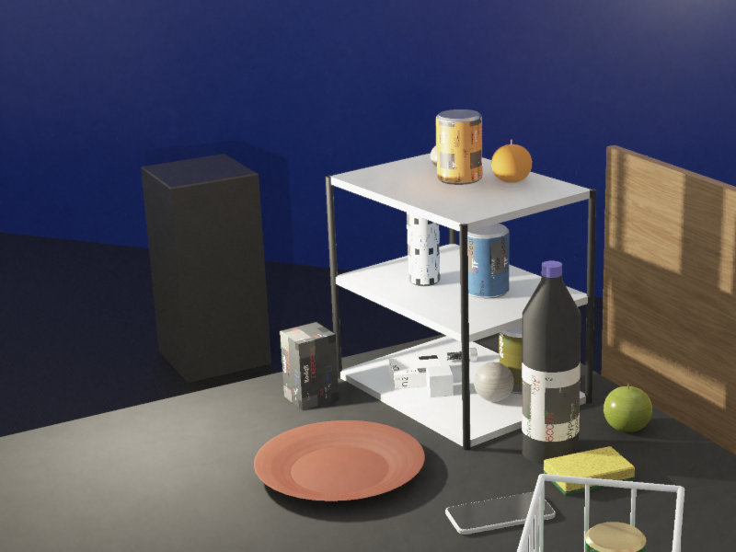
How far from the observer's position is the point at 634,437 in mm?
2141

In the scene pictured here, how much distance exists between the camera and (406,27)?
456.9 centimetres

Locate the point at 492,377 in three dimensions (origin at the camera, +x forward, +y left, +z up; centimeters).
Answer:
(221.8, -20.5, -16.7)

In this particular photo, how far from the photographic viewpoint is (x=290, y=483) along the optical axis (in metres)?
2.027

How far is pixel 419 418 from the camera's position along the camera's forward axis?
2.217 meters

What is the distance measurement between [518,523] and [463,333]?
1.020ft

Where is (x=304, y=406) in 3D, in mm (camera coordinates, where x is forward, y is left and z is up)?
(2279, 107, -220)

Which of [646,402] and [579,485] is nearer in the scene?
[579,485]

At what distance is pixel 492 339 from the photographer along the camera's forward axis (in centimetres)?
253.6

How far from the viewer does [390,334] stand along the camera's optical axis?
437.6cm

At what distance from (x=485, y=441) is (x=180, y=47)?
3.128 metres

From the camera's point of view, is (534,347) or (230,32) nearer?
(534,347)

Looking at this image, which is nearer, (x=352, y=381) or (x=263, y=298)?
(x=352, y=381)

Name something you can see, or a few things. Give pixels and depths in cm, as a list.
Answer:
- block (440, 381): 227.0 cm
- sponge (590, 467): 200.1 cm

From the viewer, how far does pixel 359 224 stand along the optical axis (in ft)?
16.054

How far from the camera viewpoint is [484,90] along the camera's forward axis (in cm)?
453.5

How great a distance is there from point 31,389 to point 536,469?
2390 millimetres

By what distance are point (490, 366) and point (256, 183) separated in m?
1.872
